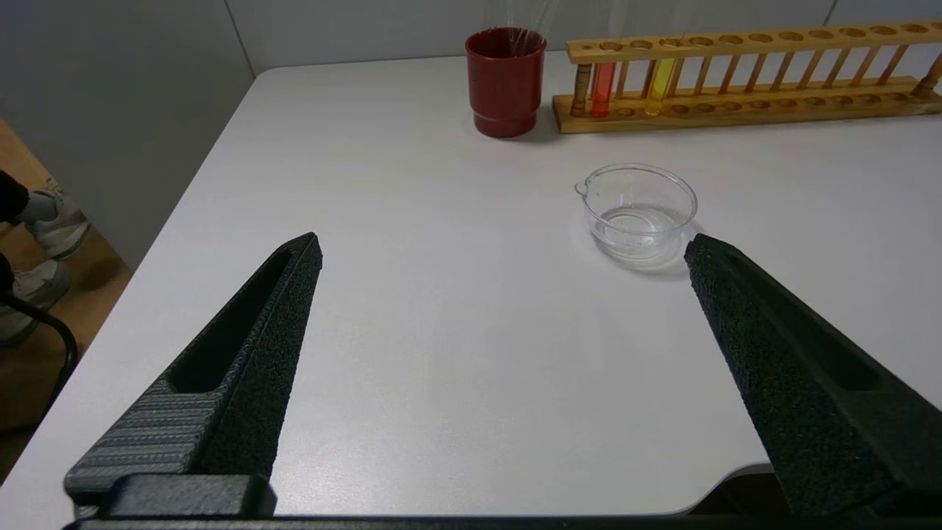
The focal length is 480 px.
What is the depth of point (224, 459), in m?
0.07
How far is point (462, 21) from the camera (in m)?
0.64
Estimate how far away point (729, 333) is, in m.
0.10
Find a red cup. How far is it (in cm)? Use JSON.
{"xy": [505, 76], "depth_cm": 46.1}
